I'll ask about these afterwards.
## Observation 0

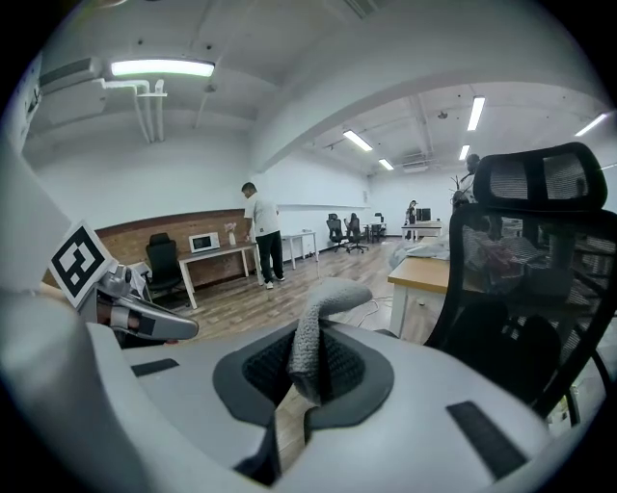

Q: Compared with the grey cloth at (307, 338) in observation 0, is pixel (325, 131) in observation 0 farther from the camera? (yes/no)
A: yes
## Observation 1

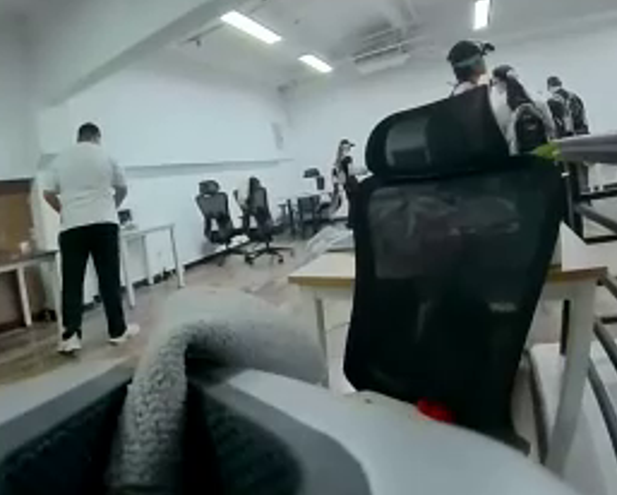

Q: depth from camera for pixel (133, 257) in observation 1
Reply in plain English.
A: Looking through the camera, pixel (133, 257) in observation 1 is about 390 cm away.
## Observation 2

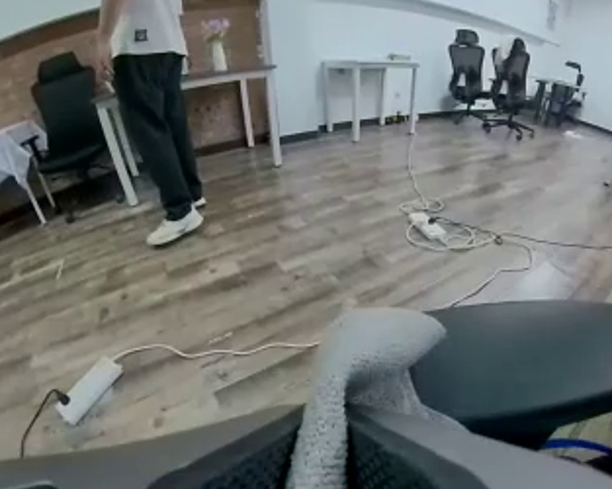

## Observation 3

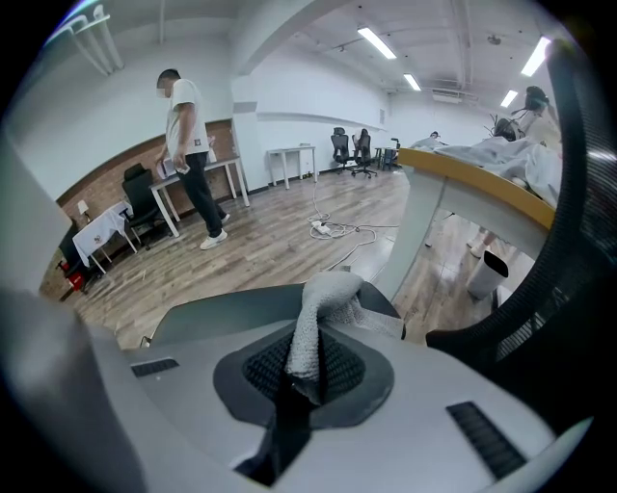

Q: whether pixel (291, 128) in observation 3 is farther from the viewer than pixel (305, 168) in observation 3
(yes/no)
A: no
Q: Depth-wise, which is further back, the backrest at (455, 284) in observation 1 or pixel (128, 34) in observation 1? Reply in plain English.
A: Between pixel (128, 34) in observation 1 and the backrest at (455, 284) in observation 1, the one that lies farther from the camera is pixel (128, 34) in observation 1.
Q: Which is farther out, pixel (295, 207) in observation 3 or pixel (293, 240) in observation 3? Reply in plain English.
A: Comparing pixel (295, 207) in observation 3 with pixel (293, 240) in observation 3, the object at greater depth is pixel (295, 207) in observation 3.
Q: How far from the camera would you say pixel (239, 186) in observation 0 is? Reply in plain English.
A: The distance from the camera to pixel (239, 186) in observation 0 is 257 cm.
